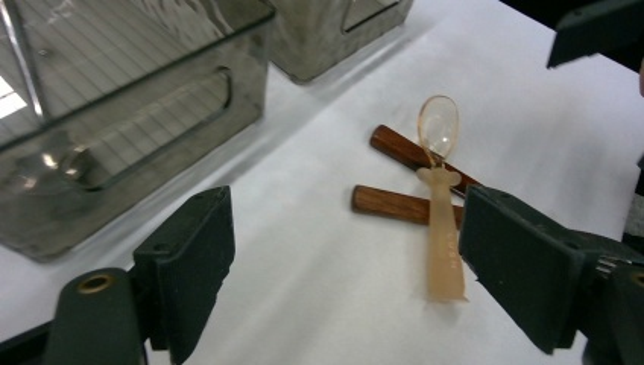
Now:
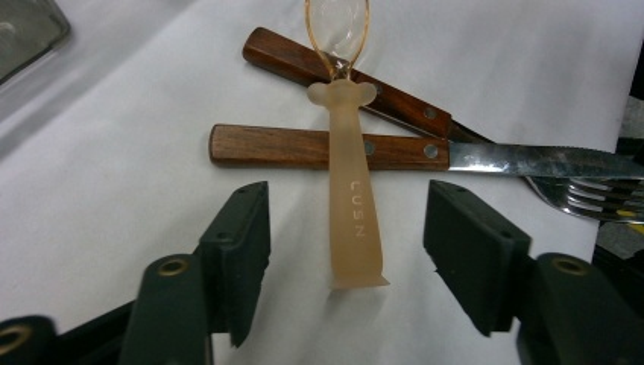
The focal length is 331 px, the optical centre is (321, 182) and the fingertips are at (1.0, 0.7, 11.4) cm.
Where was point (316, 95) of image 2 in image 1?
[423, 176]
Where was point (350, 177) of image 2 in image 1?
[446, 230]
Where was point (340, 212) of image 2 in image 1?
[439, 252]
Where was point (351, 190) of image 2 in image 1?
[447, 239]
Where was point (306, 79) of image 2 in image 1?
[409, 162]
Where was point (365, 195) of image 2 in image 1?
[455, 243]
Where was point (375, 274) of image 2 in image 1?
[459, 294]
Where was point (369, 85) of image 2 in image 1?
[456, 174]
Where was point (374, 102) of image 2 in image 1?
[458, 184]
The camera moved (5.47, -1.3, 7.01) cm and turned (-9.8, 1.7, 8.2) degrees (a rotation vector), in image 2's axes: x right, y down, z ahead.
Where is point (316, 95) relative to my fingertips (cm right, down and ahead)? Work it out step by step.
Match in image 1: (423, 176)
Lens distortion: small
With the camera's turn undone = (423, 176) rotated by (9.8, -1.7, -8.2) degrees = (408, 105)
Parallax in x = 408 - 316 = 92 px
Pixels from centre = 408 - 321 = 87 px
Depth = (focal length * move right - pixels from centre * move ahead) / parallax = (331 * 5.47 - 87 * 7.01) / 92 = (1810.57 - 609.87) / 92 = 1200.7 / 92 = 13.1 cm
Right of the camera = (x - centre x) * depth / focal length = (316 - 321) * 13.1 / 331 = -0.2 cm
Down from the camera = (y - centre y) * depth / focal length = (95 - 182) * 13.1 / 331 = -3.4 cm
From the fingertips = (right, down, depth) - fingertips = (-0.2, -3.4, 13.1) - (1.0, 0.7, 11.4) = (-1.2, -4.1, 1.7) cm
If I closed now, would that point be between the fingertips? no
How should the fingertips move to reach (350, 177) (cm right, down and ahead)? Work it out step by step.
Match in image 1: (446, 230)
Lens distortion: small
With the camera's turn undone = (446, 230) rotated by (9.8, -1.7, -8.2) degrees = (436, 156)
Parallax in x = 436 - 350 = 86 px
Pixels from centre = 436 - 321 = 115 px
Depth = (focal length * move right - pixels from centre * move ahead) / parallax = (331 * 5.47 - 115 * 7.01) / 86 = (1810.57 - 806.15) / 86 = 1004.42 / 86 = 11.7 cm
Right of the camera = (x - centre x) * depth / focal length = (350 - 321) * 11.7 / 331 = 1.0 cm
Down from the camera = (y - centre y) * depth / focal length = (177 - 182) * 11.7 / 331 = -0.2 cm
From the fingertips = (right, down, depth) - fingertips = (1.0, -0.2, 11.7) - (1.0, 0.7, 11.4) = (0.0, -0.9, 0.3) cm
If I closed now, would that point be between the fingertips? maybe
